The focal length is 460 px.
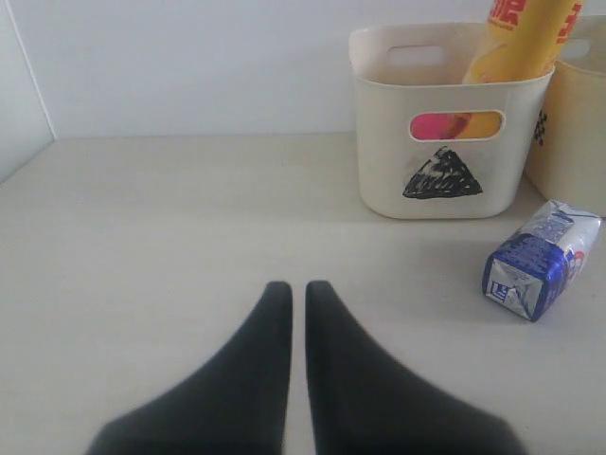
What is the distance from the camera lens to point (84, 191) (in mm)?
580

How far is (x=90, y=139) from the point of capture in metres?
0.720

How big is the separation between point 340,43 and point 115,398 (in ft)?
1.610

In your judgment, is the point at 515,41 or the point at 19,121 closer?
the point at 515,41

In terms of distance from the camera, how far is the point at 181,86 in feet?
2.184

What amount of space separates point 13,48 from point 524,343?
2.274 feet

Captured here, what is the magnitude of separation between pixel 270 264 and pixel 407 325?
5.45 inches

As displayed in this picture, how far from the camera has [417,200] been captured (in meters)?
0.471

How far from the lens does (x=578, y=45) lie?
0.596 m

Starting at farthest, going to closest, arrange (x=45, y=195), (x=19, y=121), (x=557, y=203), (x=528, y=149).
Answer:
(x=19, y=121) > (x=45, y=195) > (x=528, y=149) > (x=557, y=203)

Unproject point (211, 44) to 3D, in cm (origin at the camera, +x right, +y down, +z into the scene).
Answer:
(-12.1, -21.8, 63.0)

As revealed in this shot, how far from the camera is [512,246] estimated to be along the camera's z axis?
0.356 meters

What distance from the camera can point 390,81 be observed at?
63.4 centimetres

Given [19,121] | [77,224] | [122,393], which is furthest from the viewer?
[19,121]

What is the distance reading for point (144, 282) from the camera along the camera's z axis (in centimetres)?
42.4

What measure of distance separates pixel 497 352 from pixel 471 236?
14.5cm

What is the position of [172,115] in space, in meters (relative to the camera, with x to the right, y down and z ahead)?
(-0.190, -0.134, 0.690)

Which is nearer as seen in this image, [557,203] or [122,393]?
[122,393]

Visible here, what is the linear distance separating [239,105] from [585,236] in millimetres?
471

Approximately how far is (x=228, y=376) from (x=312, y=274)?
352 mm

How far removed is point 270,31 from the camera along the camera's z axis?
617 mm

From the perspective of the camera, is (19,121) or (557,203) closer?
(557,203)

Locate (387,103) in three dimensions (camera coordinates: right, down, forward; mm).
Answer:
(75, -89, 405)
